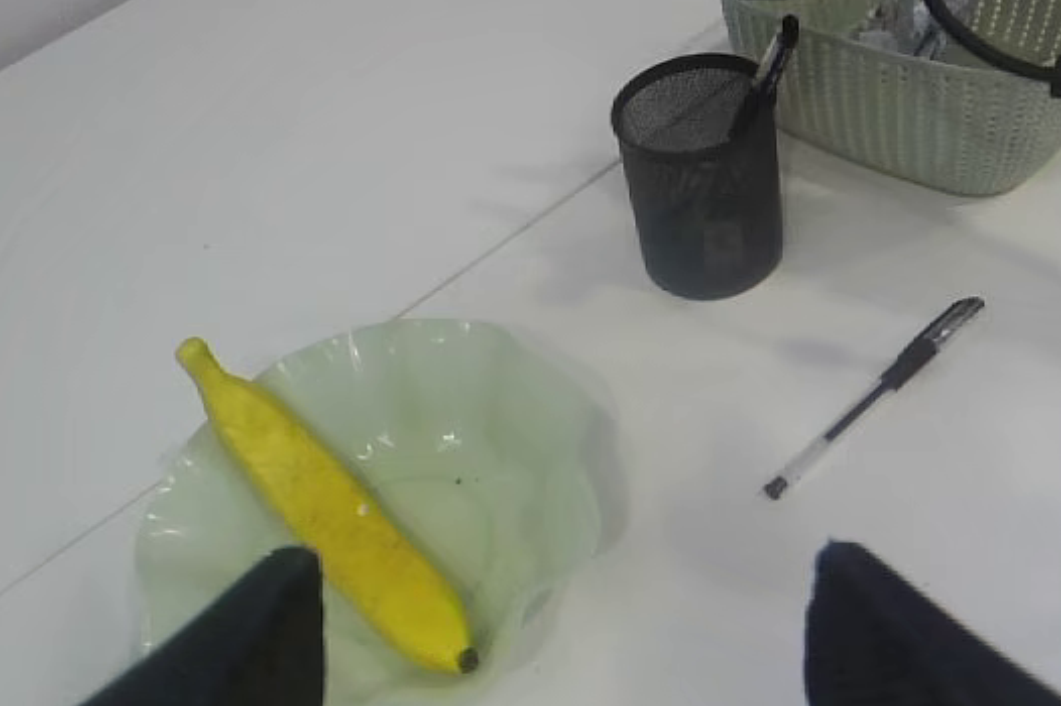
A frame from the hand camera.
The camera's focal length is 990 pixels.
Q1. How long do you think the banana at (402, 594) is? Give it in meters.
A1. ~0.198 meters

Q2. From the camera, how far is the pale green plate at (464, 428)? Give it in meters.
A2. ~0.515 meters

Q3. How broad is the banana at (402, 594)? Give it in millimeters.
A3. ~36 millimeters

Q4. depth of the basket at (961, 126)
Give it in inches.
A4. ~20.4 inches

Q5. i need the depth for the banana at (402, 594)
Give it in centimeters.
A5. ~43.2 centimeters

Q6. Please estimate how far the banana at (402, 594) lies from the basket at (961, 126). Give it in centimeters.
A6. ~36.6 centimeters

